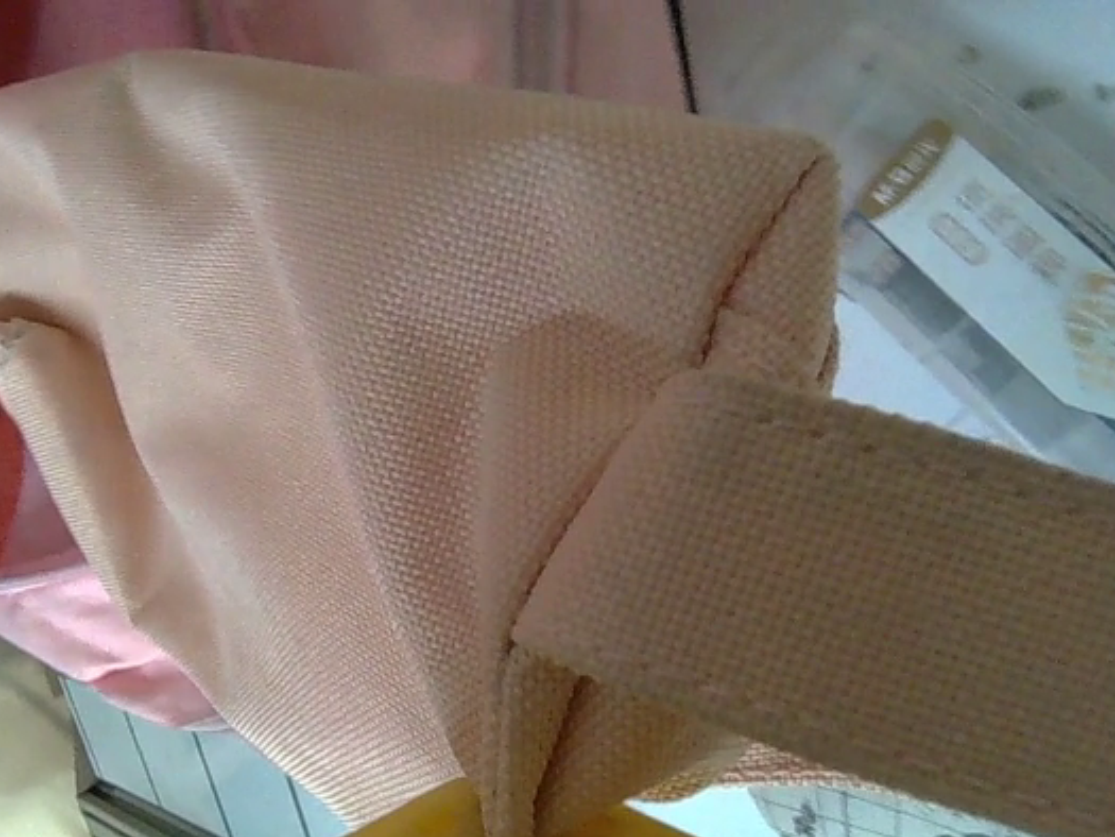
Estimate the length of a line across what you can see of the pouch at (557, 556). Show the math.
Real span ≈ 7.0 cm
Edge pixels: (557, 98), (557, 833)
Span in pixels = 833 − 98 = 735 px
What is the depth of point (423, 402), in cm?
9.0
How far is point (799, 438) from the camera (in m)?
0.060
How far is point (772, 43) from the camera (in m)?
0.188
